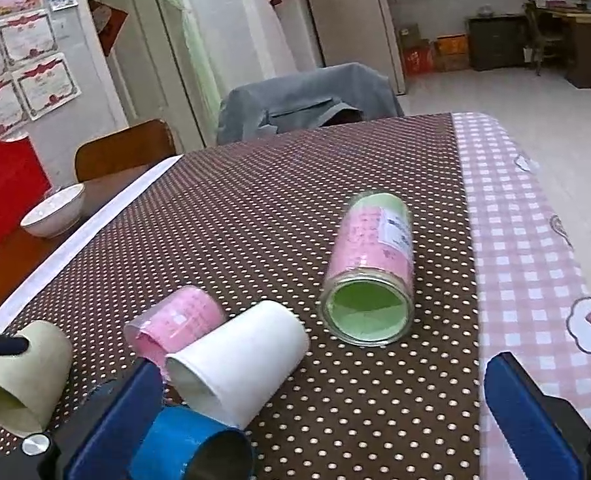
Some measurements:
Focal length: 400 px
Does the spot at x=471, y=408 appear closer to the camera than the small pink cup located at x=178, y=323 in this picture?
yes
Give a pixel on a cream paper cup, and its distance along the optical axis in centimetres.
x=24, y=375, 27.5 cm
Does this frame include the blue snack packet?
no
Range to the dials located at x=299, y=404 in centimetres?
No dials in view, so I can't say.
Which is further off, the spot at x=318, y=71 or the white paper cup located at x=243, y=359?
I think the spot at x=318, y=71.
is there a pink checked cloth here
yes
